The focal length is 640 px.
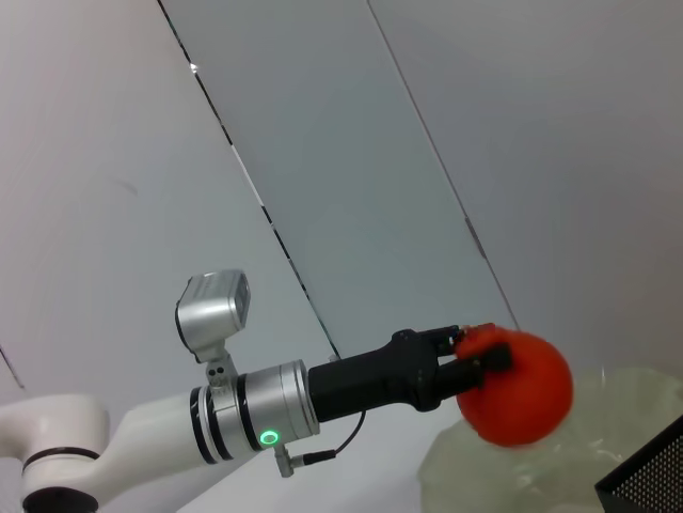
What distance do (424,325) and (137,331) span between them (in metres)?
0.388

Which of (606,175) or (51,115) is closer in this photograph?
(606,175)

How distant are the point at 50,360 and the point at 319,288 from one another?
372 millimetres

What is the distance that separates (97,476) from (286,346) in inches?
21.19

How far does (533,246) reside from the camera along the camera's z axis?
1.987 ft

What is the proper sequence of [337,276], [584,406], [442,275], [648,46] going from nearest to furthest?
[648,46] < [584,406] < [442,275] < [337,276]

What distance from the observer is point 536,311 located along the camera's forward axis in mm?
644

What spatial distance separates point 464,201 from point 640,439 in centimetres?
26.6

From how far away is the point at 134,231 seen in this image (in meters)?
0.887

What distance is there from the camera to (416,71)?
2.024ft

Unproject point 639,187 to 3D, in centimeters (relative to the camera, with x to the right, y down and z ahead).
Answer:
(22.1, -5.3, 49.5)

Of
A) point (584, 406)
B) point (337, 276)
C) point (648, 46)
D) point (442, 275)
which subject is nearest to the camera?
point (648, 46)

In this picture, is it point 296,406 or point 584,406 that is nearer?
point 296,406

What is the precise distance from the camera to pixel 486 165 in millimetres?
604

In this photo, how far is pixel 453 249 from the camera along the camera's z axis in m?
0.697

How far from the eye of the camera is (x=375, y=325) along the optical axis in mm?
897

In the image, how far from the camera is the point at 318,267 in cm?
94.1

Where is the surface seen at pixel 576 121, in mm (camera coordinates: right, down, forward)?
(178, -107, 510)

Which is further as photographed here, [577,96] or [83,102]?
[83,102]

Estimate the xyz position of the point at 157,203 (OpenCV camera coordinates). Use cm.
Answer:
(-26.7, -7.6, 90.4)

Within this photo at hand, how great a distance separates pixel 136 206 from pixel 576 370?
1.971 ft

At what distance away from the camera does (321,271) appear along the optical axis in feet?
3.091

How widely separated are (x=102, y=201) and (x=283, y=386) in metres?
0.529
